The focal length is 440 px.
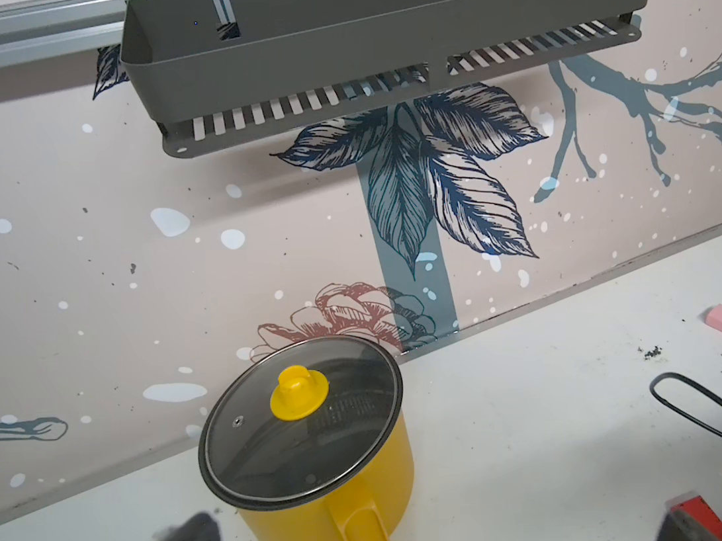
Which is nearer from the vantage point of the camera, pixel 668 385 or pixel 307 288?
pixel 668 385

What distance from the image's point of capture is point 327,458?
342mm

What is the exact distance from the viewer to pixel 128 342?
54.7 cm

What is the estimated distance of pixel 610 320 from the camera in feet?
1.783

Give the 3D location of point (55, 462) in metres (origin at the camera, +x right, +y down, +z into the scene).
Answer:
(-0.348, 0.212, 0.587)

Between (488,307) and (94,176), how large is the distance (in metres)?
0.485

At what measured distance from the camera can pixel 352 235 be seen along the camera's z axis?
1.810 feet

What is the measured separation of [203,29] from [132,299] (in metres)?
0.278

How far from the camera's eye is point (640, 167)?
594 millimetres

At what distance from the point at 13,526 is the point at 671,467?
0.683m

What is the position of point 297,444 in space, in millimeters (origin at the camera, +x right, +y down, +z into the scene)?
(-46, 127, 359)

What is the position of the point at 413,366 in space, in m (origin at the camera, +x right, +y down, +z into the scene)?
(0.071, 0.117, 0.574)

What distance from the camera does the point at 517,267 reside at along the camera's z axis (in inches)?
24.41

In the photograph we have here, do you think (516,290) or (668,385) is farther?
(516,290)

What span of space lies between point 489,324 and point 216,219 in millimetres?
374

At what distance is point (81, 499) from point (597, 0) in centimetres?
69.2

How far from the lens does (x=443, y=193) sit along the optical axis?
0.554 metres

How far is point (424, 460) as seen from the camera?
45.8cm

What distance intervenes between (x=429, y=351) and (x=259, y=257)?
0.817 feet

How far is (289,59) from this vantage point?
0.304m

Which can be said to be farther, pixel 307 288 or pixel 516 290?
pixel 516 290

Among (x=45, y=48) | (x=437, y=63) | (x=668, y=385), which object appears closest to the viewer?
(x=437, y=63)

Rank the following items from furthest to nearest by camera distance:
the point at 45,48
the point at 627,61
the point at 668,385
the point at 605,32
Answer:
the point at 627,61, the point at 668,385, the point at 45,48, the point at 605,32
